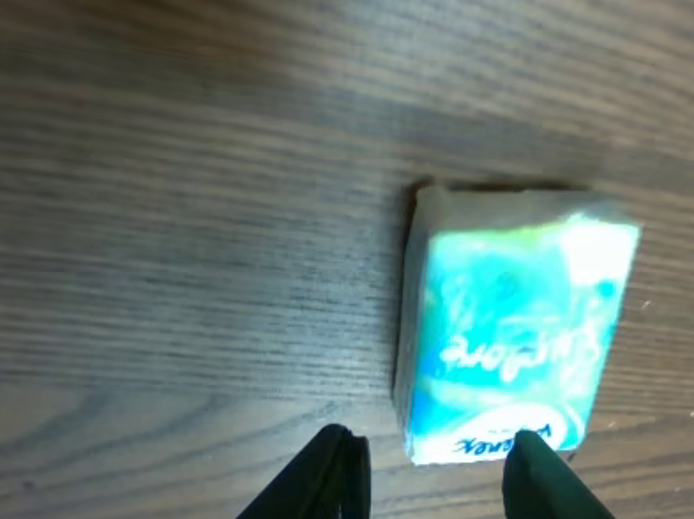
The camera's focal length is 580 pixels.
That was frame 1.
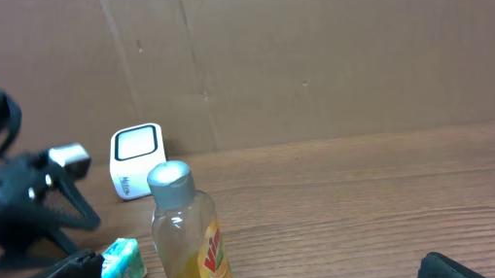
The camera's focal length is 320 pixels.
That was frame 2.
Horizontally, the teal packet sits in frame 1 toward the right.
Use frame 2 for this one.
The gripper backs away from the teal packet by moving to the right.
